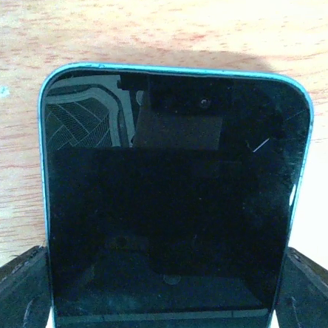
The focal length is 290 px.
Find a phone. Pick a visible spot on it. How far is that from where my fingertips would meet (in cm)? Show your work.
Where the fingertips would meet: pixel (162, 263), depth ≈ 9.5 cm
Phone: pixel (170, 208), depth ≈ 8.3 cm
Forward = object depth - fingertip depth = 8.3 - 9.5 = -1.2 cm
Right of the fingertips ≈ 0.2 cm
Down from the fingertips ≈ -2.0 cm
Straight-line distance = √(forward² + right² + down²) = √((-1.2)² + 0.2² + (-2.0)²) = 2.3 cm
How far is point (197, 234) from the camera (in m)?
0.085
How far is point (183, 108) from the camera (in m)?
0.077
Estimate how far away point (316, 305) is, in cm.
6.5
